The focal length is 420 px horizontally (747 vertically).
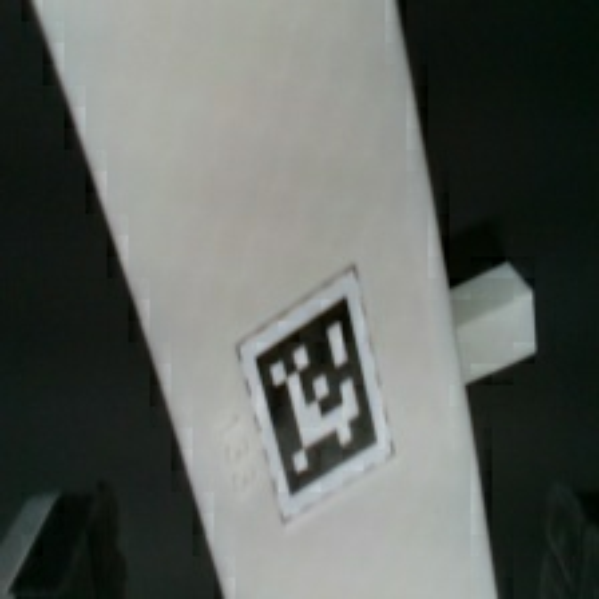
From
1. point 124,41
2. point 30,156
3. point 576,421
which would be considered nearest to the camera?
point 124,41

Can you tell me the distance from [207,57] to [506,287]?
0.699ft

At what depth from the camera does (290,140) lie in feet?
0.257

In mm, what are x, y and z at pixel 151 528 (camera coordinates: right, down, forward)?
(-104, 89, 289)

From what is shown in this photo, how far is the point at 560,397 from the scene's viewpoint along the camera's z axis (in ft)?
0.905

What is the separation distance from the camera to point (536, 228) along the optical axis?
0.255 meters

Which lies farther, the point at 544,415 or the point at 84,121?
the point at 544,415

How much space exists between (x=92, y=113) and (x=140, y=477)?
0.234 m

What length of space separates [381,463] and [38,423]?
0.263 metres

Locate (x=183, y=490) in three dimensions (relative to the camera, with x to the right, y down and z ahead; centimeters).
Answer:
(-8.1, 7.4, 28.4)

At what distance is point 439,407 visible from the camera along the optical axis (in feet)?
0.290

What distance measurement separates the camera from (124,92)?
0.076 m

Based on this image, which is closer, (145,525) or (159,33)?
(159,33)

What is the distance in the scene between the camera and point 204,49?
7.5 cm

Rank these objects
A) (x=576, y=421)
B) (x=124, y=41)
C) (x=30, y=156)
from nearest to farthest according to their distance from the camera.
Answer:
1. (x=124, y=41)
2. (x=30, y=156)
3. (x=576, y=421)

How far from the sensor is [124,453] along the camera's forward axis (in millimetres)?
278

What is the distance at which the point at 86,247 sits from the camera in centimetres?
25.3

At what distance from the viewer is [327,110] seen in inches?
3.06

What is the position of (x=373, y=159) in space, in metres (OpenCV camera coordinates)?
(0.013, -0.014, 0.079)

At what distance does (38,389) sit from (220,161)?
0.249 m

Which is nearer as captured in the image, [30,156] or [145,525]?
[30,156]

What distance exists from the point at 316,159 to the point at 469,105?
0.632 ft

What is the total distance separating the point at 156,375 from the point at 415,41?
192 mm
